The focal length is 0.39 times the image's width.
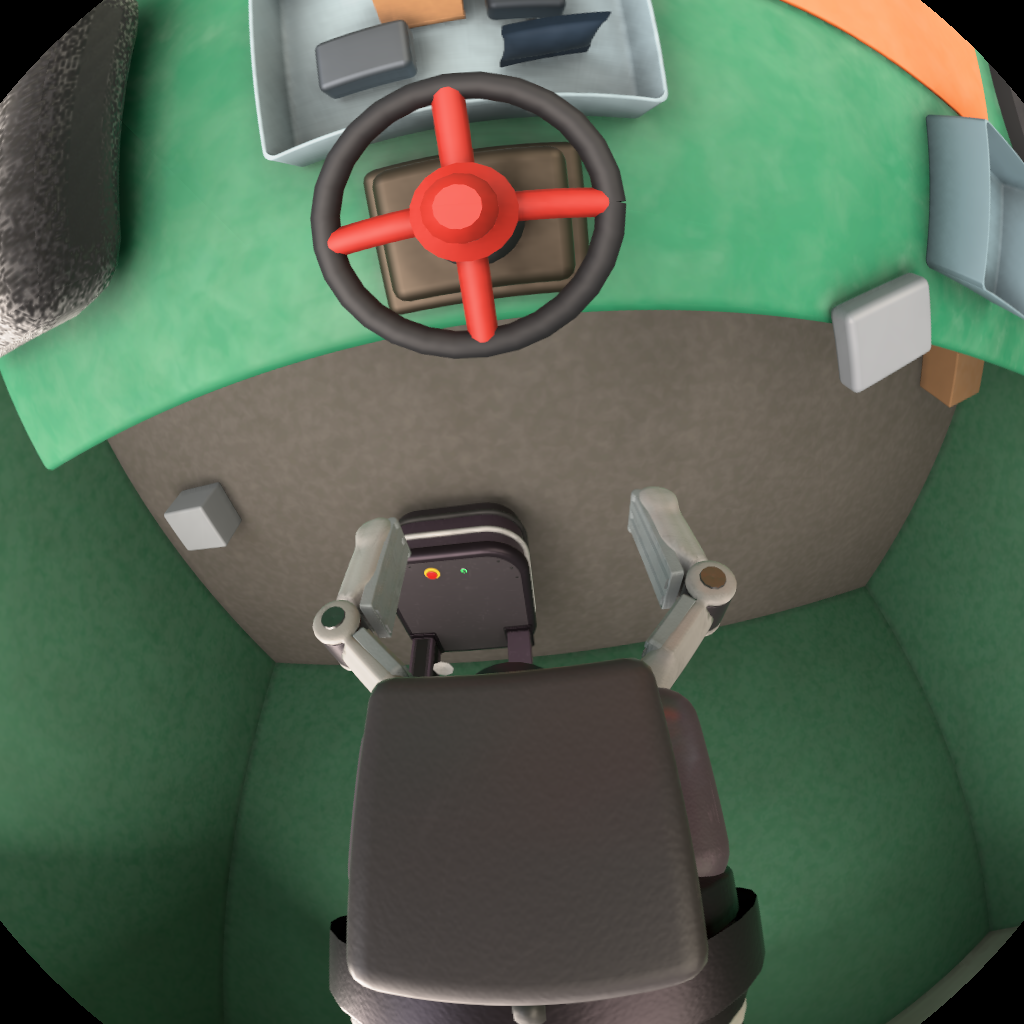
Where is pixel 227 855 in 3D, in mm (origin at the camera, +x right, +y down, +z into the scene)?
(-1470, 1775, 1090)

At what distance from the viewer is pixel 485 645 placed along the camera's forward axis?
1435 millimetres

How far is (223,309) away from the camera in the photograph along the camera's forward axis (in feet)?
0.693

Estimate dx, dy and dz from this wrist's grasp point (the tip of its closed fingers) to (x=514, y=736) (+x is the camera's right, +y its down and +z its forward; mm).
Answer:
(-1, 19, -87)

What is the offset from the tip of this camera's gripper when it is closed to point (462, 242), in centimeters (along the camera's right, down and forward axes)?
(-1.4, -7.1, -3.6)

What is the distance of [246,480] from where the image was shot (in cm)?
122.0

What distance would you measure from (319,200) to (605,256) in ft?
0.296

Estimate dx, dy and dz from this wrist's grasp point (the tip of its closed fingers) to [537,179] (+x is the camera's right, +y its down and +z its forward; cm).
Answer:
(1.0, -14.8, 1.0)

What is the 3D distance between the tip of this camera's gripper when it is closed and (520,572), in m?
1.065

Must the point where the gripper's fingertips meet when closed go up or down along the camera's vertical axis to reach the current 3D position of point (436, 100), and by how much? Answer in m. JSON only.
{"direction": "up", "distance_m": 0.120}

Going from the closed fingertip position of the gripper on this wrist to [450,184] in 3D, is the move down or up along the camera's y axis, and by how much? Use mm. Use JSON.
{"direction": "up", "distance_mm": 80}

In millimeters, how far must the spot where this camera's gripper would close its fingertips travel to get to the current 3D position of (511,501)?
1220

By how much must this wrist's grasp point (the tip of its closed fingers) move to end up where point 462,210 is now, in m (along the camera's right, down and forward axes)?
(-0.013, -0.074, -0.046)

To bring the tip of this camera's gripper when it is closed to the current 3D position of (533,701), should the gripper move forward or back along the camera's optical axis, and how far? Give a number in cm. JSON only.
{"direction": "back", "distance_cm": 8.4}

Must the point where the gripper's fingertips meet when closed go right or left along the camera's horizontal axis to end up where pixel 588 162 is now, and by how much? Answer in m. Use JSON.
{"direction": "right", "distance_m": 0.021}

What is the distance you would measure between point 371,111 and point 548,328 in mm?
92

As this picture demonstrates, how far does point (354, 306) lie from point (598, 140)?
92 millimetres

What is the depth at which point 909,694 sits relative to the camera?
1289mm

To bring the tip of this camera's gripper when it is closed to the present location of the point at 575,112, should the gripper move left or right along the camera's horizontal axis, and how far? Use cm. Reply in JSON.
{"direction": "right", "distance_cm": 1.7}

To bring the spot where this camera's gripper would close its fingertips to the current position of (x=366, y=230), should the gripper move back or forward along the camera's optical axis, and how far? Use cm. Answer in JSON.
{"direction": "back", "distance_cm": 2.8}
